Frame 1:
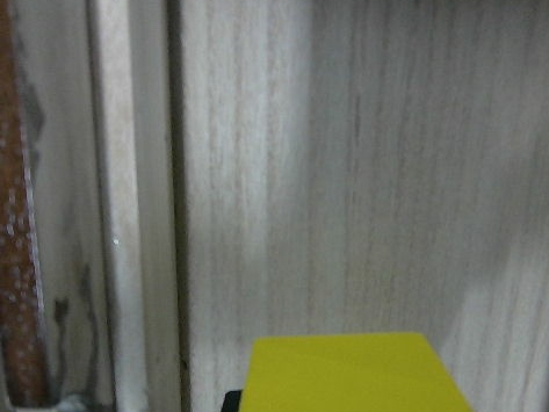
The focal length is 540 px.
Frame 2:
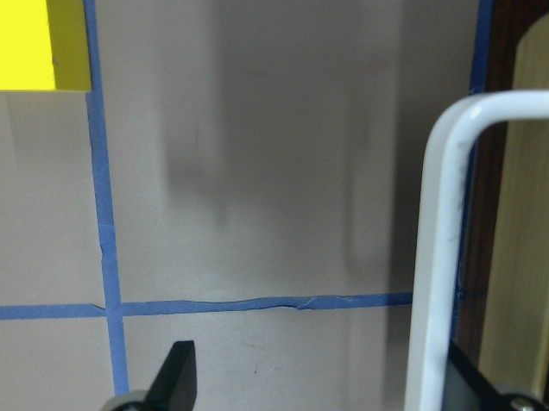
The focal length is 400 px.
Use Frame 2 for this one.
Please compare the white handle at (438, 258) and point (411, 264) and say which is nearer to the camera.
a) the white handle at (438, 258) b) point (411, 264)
a
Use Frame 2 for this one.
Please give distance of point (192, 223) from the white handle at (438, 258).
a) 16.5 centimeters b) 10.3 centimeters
a
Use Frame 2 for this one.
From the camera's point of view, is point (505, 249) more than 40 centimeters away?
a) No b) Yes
a
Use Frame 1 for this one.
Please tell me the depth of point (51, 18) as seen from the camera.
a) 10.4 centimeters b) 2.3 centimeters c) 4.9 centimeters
a
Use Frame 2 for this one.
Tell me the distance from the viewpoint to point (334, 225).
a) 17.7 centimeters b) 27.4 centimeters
b
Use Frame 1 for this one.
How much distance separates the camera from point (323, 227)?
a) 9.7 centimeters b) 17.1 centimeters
b
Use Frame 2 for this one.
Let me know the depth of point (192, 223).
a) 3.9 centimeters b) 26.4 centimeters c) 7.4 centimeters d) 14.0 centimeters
b
